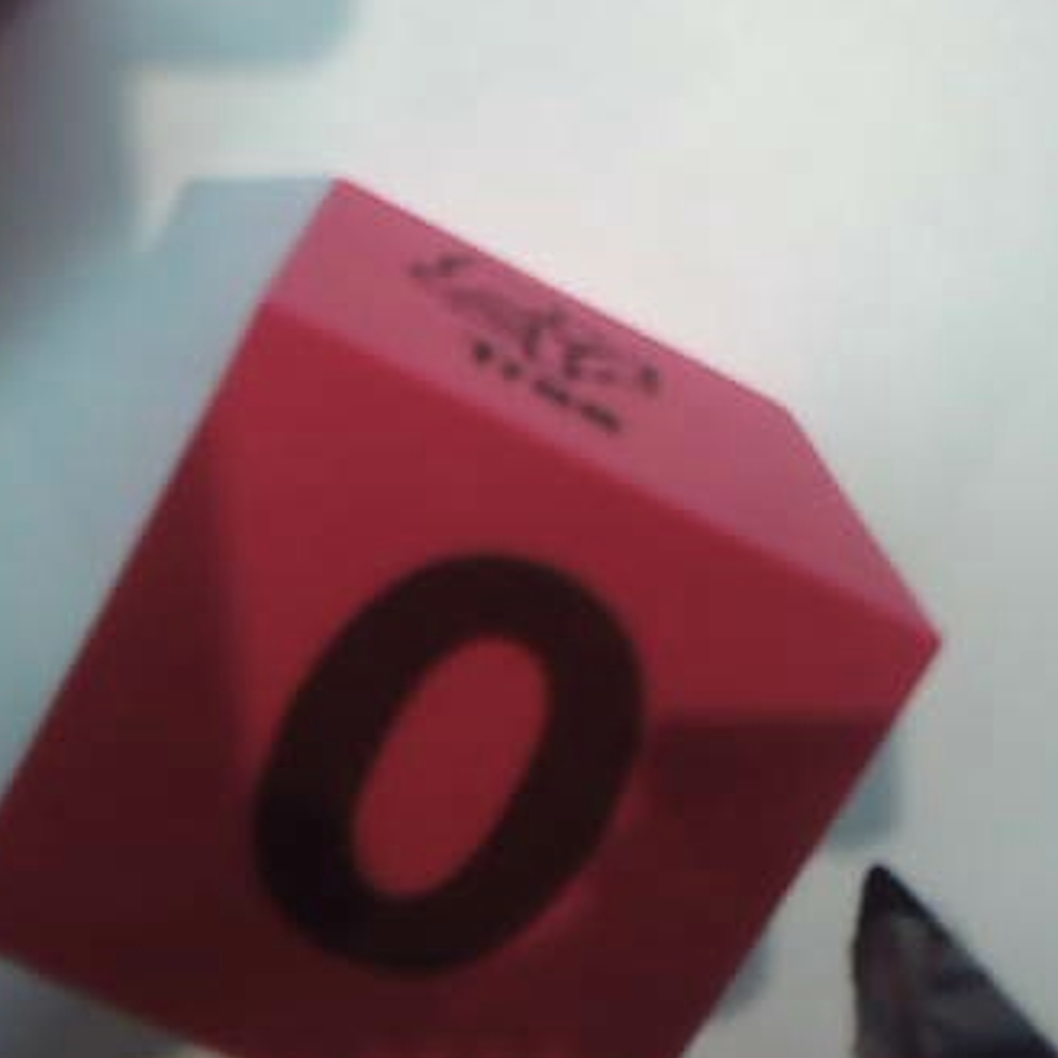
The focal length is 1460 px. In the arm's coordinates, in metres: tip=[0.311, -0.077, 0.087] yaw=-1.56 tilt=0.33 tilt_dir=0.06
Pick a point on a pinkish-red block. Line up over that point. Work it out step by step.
Pinkish-red block: pixel (449, 685)
Spot straight below the gripper: (369, 879)
Offset right in the image ≈ 0.005 m
Offset up in the image ≈ 0.015 m
Image right, in the arm's axes = (cos(yaw), sin(yaw)) = (cos(-1.56), sin(-1.56)) = (0.011, -1.000)
Image up, in the arm's axes = (-sin(yaw), cos(yaw)) = (1.000, 0.011)
Move = offset right × image right + offset up × image up = 0.005 × (0.011, -1.000) + 0.015 × (1.000, 0.011) = (0.015, -0.005) m
Target = tip + move = (0.311, -0.077) + (0.015, -0.005) = (0.326, -0.082) m
Distance to move = √(0.015² + (-0.005)²) = 0.016 m
Lined up before the move (within 0.02 m)? 0.016 < 0.02, so yes
